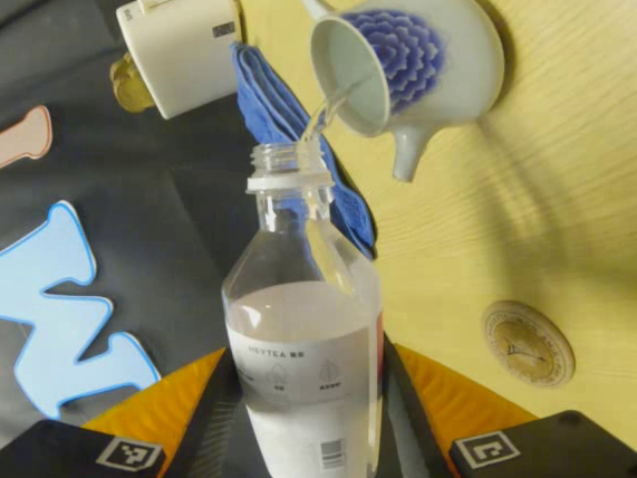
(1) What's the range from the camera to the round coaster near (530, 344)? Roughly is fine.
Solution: Depth: 23 centimetres.
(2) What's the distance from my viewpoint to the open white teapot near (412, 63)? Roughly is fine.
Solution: The depth is 11 centimetres.
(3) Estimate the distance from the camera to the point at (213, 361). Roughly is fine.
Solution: Approximately 13 centimetres.
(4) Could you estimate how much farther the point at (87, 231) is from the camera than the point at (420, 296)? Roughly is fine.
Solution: Roughly 8 centimetres farther from the camera.
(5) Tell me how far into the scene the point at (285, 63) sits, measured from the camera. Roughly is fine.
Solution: Close to 37 centimetres.
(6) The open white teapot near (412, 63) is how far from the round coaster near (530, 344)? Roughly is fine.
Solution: approx 25 centimetres
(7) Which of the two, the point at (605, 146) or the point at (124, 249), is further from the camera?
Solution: The point at (124, 249) lies farther out.
